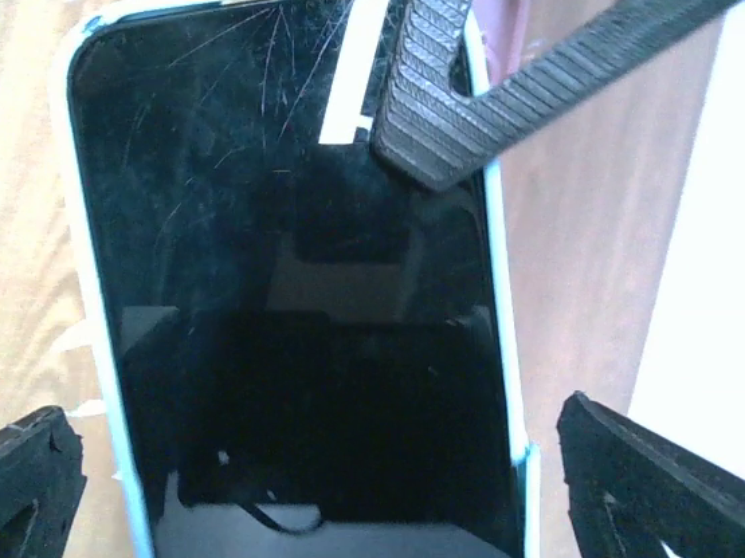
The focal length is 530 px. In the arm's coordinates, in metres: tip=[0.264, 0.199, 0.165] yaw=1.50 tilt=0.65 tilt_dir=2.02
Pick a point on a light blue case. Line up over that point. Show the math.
Light blue case: pixel (98, 327)
Where the gripper would land: (317, 431)
Gap right in the image ≈ -0.032 m
Gap up in the image ≈ 0.020 m
Image right, in the arm's axes = (cos(yaw), sin(yaw)) = (cos(1.50), sin(1.50)) = (0.071, 0.997)
Image up, in the arm's axes = (-sin(yaw), cos(yaw)) = (-0.997, 0.071)
Move = gap right * image right + gap up * image up = -0.032 * (0.071, 0.997) + 0.020 * (-0.997, 0.071) = (-0.022, -0.030) m
Goal = tip + move = (0.264, 0.199) + (-0.022, -0.030) = (0.242, 0.169) m
Length of the move = sqrt((-0.022)^2 + (-0.030)^2) = 0.037 m
Lined up already (within 0.02 m)? 0.037 >= 0.02, so no
